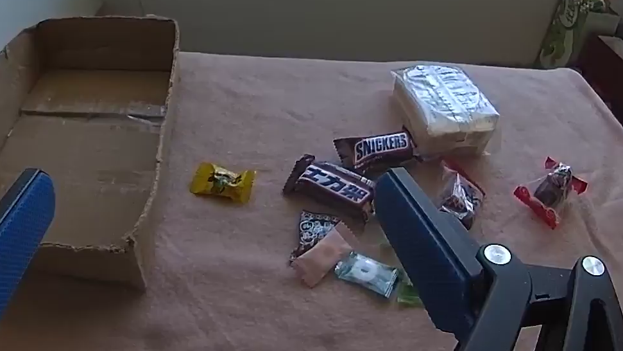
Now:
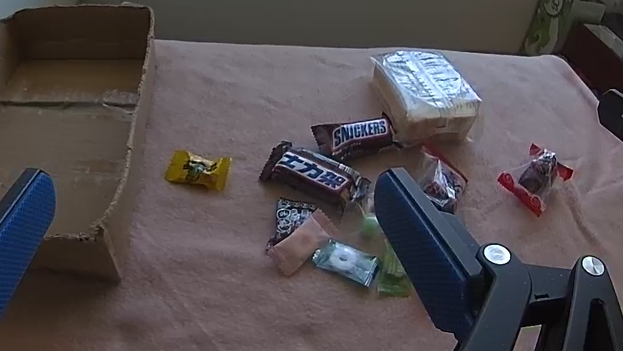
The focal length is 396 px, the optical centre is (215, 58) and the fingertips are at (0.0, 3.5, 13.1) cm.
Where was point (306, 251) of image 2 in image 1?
[328, 263]
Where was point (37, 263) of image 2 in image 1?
[57, 269]
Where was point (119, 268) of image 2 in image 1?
[145, 278]
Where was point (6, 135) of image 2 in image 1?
[29, 144]
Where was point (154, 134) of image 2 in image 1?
[179, 145]
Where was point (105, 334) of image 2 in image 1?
[130, 342]
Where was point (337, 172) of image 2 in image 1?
[359, 185]
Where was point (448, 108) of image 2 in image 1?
[467, 123]
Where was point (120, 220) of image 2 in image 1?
[148, 231]
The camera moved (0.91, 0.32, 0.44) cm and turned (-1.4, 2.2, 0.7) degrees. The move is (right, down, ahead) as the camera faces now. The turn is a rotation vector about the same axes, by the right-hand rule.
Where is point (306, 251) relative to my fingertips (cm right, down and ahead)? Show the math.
Match in image 1: (328, 263)
Lens distortion: too large to triangulate
Depth by eye ≈ 23.7 cm
Right of the camera ≈ 6.0 cm
Down from the camera ≈ 12.9 cm
From the fingertips = (right, down, depth) - fingertips = (6.0, 12.9, 23.7) - (0.0, 3.5, 13.1) = (6.0, 9.4, 10.6) cm
If I closed now, would that point be between the fingertips? no
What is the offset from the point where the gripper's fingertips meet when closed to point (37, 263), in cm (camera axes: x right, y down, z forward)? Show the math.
Match in image 1: (57, 269)
Lens distortion: too large to triangulate
Depth by eye ≈ 20.4 cm
Right of the camera ≈ -11.1 cm
Down from the camera ≈ 12.7 cm
From the fingertips = (right, down, depth) - fingertips = (-11.1, 12.7, 20.4) - (0.0, 3.5, 13.1) = (-11.1, 9.2, 7.3) cm
If I closed now, would that point be between the fingertips? no
